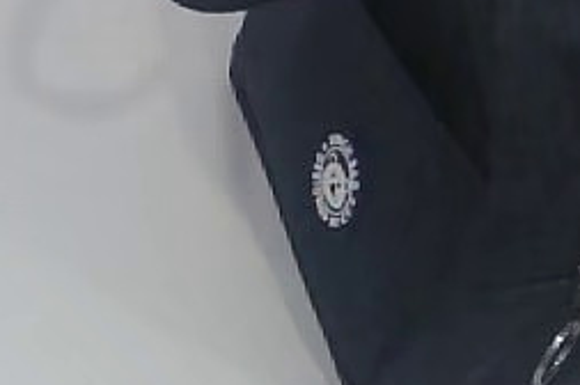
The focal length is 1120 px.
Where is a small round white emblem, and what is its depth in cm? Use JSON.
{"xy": [333, 184], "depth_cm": 40.9}
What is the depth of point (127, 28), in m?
0.55
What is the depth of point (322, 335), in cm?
44.4
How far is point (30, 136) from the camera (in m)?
0.50
